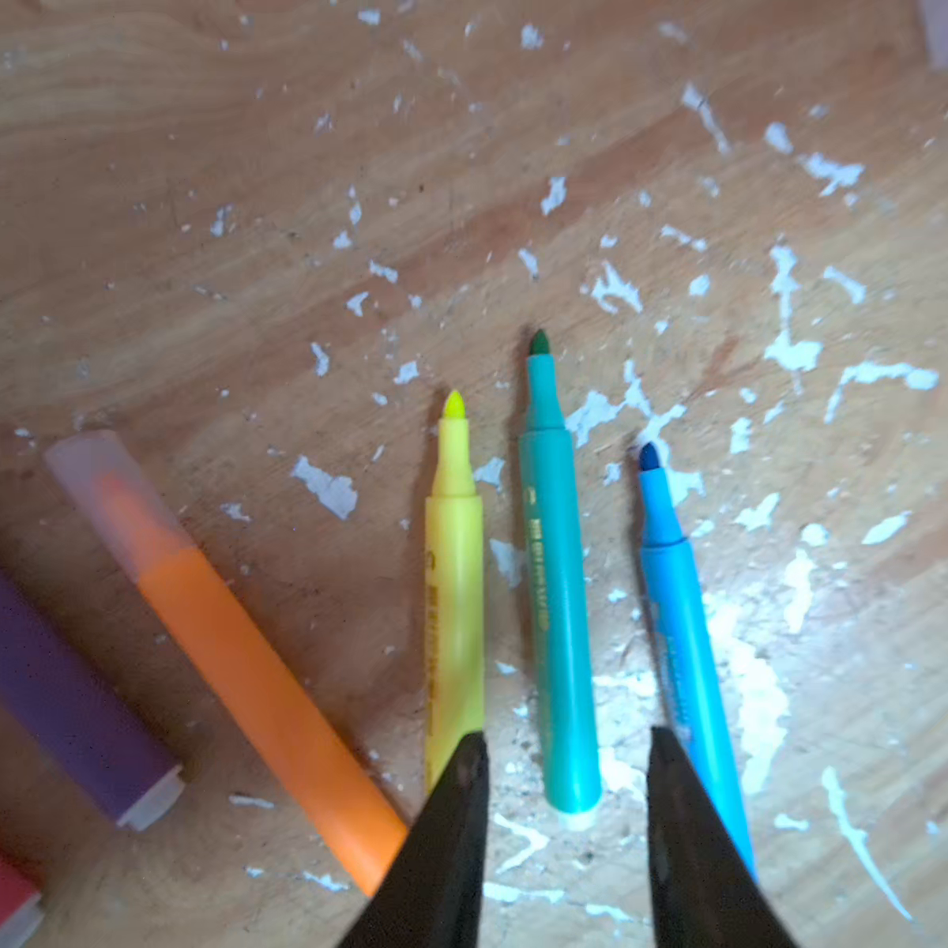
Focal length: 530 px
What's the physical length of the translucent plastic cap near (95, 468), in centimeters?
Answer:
3.6
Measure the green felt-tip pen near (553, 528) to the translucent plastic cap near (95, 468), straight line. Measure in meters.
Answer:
0.115
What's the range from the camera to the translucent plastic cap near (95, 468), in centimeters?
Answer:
13.2
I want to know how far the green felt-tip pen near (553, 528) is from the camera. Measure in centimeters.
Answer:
14.2
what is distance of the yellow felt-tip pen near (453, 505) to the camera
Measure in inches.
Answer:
5.5
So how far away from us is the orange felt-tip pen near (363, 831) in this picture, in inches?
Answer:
5.4
